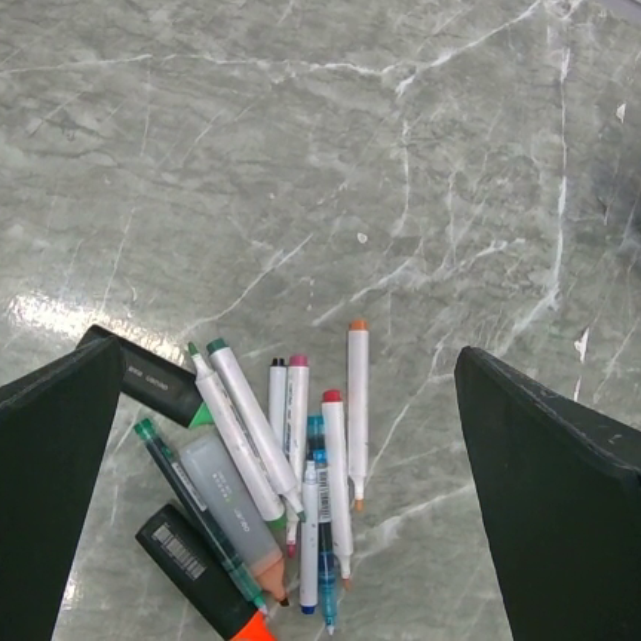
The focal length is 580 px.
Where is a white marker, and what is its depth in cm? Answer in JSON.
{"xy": [209, 385], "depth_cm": 30.9}
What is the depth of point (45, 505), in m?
0.108
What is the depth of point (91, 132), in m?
0.344
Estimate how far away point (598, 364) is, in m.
0.410
